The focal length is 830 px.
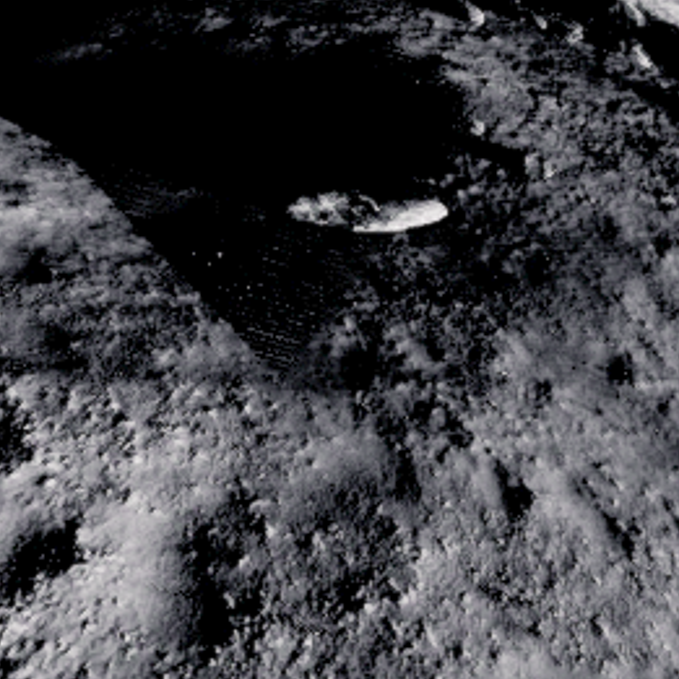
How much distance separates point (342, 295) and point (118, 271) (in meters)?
2.53

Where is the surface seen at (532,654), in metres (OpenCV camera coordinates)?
(1.35, 2.20, 5.67)

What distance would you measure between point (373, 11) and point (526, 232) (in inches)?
484

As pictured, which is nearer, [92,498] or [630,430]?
[92,498]

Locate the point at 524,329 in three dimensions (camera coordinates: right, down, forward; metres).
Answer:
(2.44, -0.12, 10.86)

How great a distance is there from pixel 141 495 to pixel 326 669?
169cm

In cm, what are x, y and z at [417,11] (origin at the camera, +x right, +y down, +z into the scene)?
(238, -973, 2523)

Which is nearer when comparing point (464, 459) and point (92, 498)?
point (92, 498)

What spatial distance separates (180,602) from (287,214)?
7.47 meters

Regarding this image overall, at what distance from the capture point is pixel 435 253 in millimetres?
12119

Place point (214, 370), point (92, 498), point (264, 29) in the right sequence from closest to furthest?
1. point (92, 498)
2. point (214, 370)
3. point (264, 29)

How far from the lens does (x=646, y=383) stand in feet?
34.6

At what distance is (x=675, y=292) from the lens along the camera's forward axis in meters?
14.0

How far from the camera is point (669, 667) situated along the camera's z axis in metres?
6.15

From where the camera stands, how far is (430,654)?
17.5 ft

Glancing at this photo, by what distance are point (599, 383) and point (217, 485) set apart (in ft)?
19.4

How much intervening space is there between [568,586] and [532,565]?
12.9 inches

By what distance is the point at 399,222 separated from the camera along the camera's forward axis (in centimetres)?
1242

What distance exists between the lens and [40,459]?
215 inches

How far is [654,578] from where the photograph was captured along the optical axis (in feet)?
23.2

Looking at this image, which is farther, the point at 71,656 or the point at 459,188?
the point at 459,188

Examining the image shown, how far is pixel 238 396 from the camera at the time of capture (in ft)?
22.7

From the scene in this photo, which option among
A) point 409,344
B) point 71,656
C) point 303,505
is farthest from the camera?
point 409,344
